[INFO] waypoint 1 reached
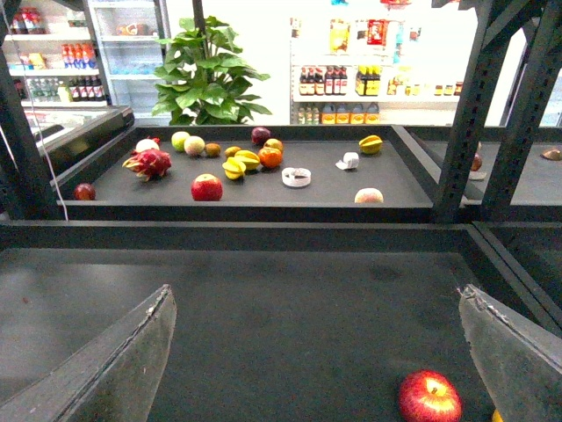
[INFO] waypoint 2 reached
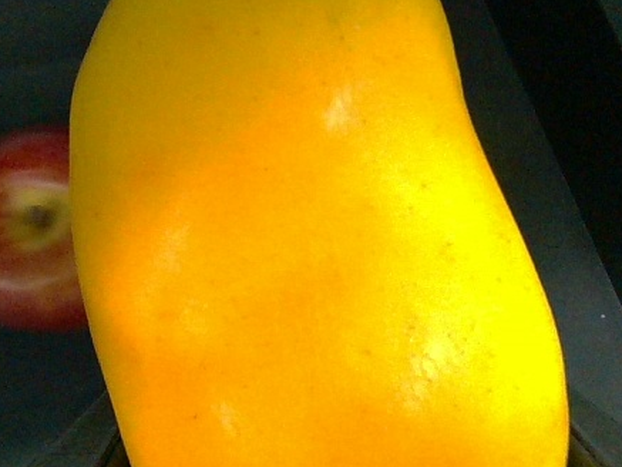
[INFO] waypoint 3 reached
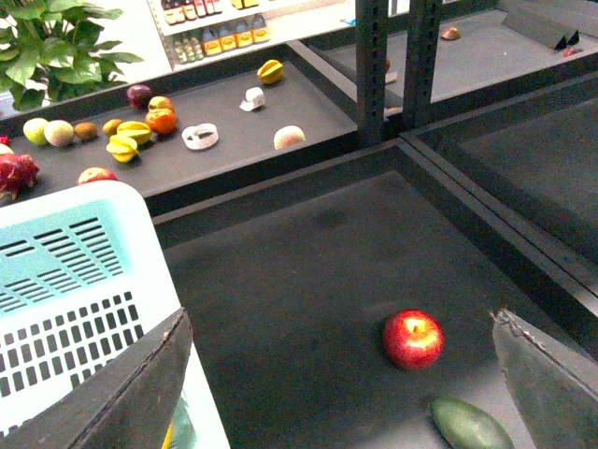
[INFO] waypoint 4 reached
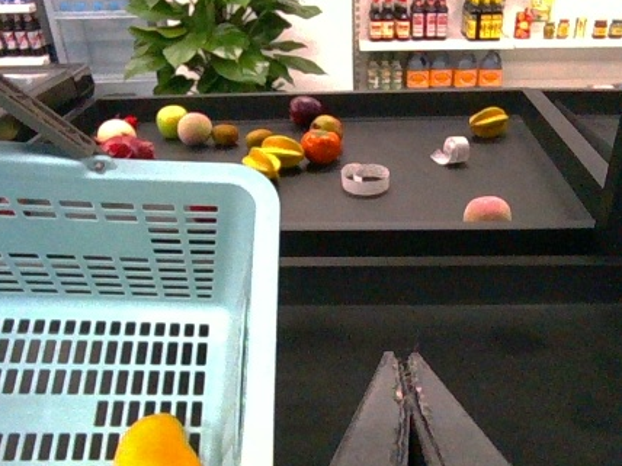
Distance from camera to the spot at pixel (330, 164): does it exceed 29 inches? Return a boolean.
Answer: true
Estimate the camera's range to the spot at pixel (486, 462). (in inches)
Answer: 2.8
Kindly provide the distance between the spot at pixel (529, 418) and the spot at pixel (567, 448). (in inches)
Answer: 2.0
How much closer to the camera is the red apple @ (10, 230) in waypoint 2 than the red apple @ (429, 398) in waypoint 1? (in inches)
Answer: 11.2
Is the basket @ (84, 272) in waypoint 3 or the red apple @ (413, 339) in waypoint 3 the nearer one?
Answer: basket
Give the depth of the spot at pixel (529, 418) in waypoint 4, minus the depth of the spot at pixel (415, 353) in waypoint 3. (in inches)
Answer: 6.0
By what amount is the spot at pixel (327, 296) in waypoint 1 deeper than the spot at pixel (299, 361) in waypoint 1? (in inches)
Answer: 5.1
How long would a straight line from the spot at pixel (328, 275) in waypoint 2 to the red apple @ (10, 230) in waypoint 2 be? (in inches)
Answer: 6.2
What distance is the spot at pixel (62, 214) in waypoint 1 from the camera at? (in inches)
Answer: 36.3
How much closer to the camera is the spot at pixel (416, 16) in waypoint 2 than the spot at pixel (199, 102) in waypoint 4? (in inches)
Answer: 55.9
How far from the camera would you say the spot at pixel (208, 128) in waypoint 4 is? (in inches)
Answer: 52.7
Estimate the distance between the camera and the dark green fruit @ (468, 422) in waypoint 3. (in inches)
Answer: 17.0
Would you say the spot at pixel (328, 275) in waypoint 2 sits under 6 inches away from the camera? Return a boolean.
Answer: true
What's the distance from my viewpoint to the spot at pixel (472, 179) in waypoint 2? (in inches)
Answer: 2.7
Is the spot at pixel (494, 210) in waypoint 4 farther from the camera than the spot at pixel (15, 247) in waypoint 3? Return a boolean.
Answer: true
